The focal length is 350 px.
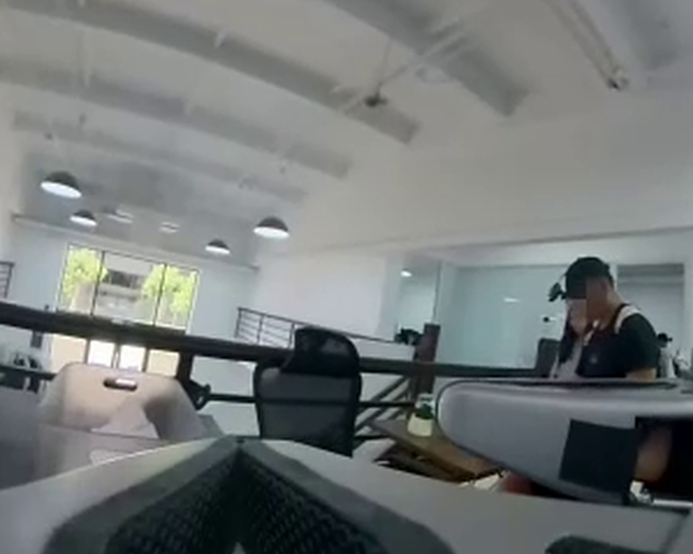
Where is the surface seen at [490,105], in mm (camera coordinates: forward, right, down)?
(3399, 1519, -1677)

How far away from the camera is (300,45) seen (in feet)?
10.23

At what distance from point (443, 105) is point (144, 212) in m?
5.15

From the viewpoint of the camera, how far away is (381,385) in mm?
4102

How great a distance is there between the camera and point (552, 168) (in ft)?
11.14

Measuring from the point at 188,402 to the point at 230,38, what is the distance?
3714 millimetres

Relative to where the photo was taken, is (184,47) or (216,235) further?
(216,235)

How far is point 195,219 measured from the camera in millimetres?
6131

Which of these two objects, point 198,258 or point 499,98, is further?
point 198,258

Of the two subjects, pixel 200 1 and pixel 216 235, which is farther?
pixel 216 235

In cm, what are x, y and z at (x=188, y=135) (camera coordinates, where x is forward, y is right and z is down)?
(465.8, -228.7, -218.8)

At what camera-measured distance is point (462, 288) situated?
19.302 feet

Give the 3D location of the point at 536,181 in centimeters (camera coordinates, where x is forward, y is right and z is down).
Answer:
(350.4, 195.5, -92.1)

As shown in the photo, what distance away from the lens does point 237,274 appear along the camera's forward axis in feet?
21.43

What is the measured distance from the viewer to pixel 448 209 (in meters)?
4.28

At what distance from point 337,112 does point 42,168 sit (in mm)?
5208

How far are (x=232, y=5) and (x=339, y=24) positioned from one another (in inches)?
38.87

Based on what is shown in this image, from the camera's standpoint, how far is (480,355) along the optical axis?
5417 millimetres

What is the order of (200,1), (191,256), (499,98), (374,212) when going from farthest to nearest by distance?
(191,256), (374,212), (499,98), (200,1)

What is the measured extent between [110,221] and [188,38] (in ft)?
12.91

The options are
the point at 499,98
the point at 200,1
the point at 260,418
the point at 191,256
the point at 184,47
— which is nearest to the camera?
the point at 260,418

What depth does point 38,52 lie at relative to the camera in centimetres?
258.7

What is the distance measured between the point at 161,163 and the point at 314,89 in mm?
3116
